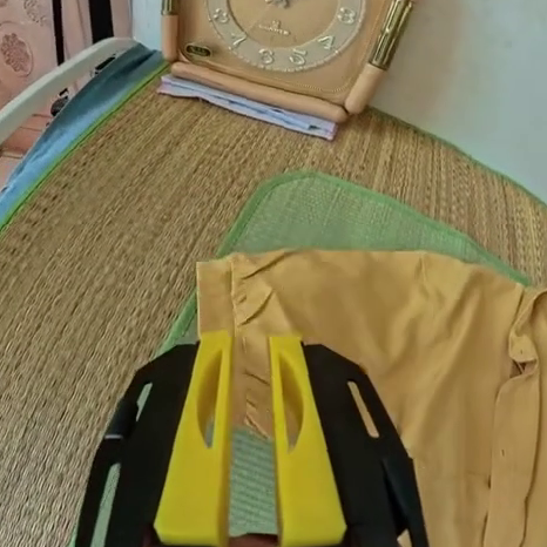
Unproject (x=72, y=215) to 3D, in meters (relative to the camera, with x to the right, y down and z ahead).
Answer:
(-0.240, -0.081, 0.357)

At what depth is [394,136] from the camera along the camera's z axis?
536 millimetres

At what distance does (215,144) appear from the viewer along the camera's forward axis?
0.451 meters

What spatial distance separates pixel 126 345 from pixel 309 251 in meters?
0.214

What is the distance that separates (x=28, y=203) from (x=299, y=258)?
1.156 feet

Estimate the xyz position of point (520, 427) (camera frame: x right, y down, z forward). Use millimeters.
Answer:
(298, 162, 297)

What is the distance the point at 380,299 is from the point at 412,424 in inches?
5.20

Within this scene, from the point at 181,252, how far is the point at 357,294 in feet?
0.629

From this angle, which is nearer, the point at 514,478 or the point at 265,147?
the point at 514,478

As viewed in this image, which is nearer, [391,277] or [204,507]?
[204,507]

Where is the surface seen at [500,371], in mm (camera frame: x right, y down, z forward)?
(275, 102, 331)

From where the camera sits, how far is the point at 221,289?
1.054 feet

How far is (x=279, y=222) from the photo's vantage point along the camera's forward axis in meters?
0.392

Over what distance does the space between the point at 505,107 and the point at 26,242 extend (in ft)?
2.437

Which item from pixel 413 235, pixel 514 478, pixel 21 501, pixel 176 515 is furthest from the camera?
pixel 413 235

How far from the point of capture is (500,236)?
46.8cm

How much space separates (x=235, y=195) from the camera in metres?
0.405

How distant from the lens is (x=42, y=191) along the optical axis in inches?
14.58

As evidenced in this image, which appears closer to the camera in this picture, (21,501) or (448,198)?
(21,501)

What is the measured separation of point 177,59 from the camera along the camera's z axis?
50.6 centimetres

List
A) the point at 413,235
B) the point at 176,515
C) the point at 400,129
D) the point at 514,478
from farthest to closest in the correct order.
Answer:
the point at 400,129, the point at 413,235, the point at 514,478, the point at 176,515

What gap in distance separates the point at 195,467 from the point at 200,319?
23.9cm

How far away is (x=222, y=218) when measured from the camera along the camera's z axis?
38.2 cm
